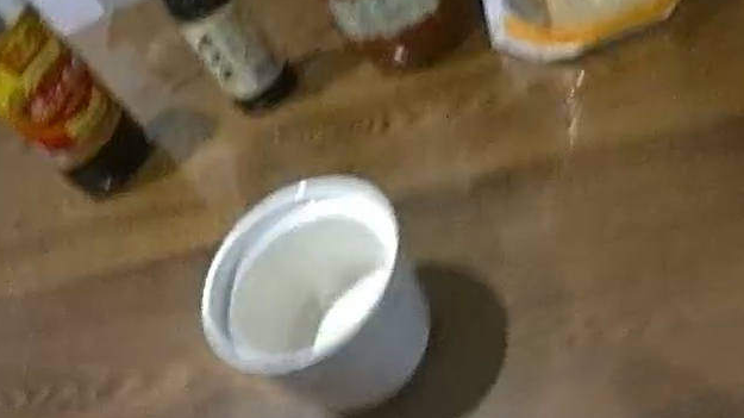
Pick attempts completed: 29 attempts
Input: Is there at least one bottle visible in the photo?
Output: Yes, there is.
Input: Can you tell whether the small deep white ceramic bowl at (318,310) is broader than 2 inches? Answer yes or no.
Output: yes
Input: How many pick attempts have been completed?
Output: 29 attempts.
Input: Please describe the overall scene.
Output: A white, round, open container stands on a brown wood-grained surface and casts a dark shadow to its right. Several bottles or jars with labels are partly visible along the top, together with a white and orange item near the upper right. The image is somewhat blurry.
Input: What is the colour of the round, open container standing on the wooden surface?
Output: The round, open container is white.
